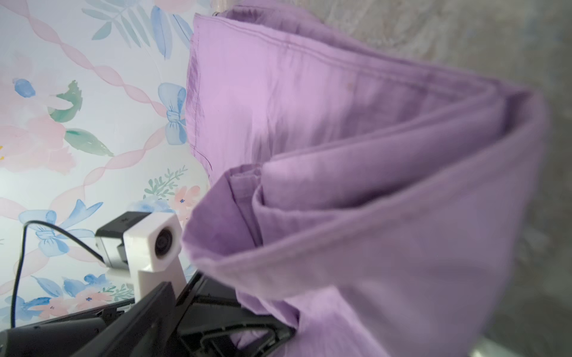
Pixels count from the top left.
Q: Say whether the surface at 139,145 is located less than 1 metre from the camera that shot this. Answer yes or no.
A: yes
Q: From the camera's point of view, is the surface at 101,67 more than 0.3 metres away? Answer yes or no.
A: yes
Q: Compared with the surface at 164,139, is the surface at 92,81 farther from the camera? Answer yes or no.
A: no
Q: From the camera's point of view, is the surface at 183,61 more than 0.37 metres away? Answer yes or no.
A: yes
Q: Quick one: depth of the surface at 383,344? [m] Tell me briefly.
A: 0.079 metres.
